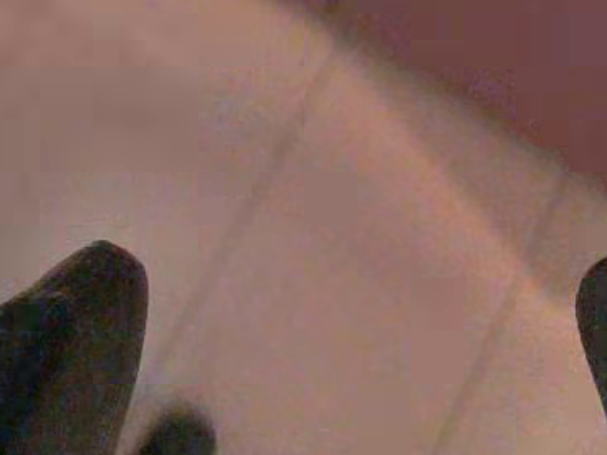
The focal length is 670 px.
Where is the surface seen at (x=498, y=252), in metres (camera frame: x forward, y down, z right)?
(0.719, 0.027, 0.210)

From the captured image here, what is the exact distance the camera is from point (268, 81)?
69.9 centimetres

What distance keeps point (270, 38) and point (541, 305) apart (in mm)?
405

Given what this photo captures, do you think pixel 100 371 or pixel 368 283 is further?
pixel 368 283

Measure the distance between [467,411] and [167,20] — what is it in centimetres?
50.8

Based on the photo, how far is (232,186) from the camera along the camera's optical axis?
2.229 feet

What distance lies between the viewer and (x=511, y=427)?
0.697 m

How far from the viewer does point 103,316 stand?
0.270 feet

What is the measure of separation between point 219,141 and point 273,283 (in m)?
0.155

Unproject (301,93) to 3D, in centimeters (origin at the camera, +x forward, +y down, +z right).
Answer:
(70.3, -14.0, -0.2)

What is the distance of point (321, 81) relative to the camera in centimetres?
70.9

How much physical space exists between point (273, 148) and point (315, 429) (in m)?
0.288

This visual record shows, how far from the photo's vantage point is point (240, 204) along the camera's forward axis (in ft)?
2.225

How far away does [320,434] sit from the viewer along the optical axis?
663mm

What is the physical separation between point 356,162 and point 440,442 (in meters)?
0.302

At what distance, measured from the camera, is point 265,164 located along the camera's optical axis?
688 mm

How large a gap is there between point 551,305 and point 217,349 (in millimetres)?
361

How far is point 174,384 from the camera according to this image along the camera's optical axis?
2.119 ft

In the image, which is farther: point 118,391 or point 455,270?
point 455,270

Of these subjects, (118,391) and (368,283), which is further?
(368,283)

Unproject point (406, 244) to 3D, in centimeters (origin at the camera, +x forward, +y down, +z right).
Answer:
(70.2, 1.8, 10.7)
